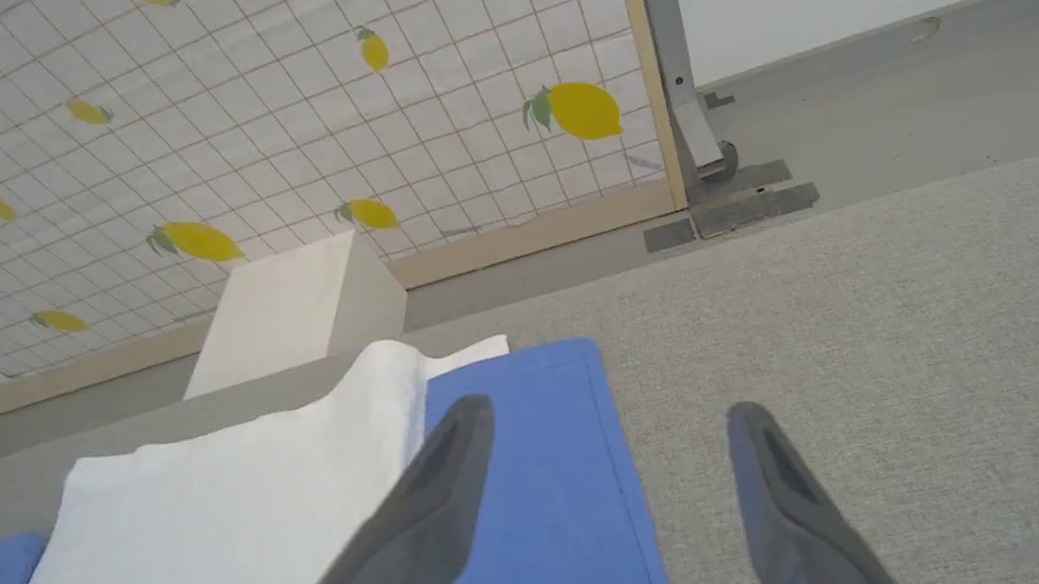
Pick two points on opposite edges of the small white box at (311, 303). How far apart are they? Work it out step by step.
Real size ≈ 27.3 cm
Edge pixels: (206, 336), (394, 278)
Size in the image = √((394 - 206)² + (336 - 278)²) = 197 px
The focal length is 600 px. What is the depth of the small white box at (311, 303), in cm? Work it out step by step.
Distance = focal length · real size / size in the image = 600 · 27.3 / 197 = 83.1 cm
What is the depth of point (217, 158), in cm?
76.6
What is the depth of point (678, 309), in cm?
32.5
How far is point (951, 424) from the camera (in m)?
0.24
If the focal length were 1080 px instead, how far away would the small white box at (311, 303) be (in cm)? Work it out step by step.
Distance = focal length · real size / size in the image = 1080 · 27.3 / 197 = 149.7 cm
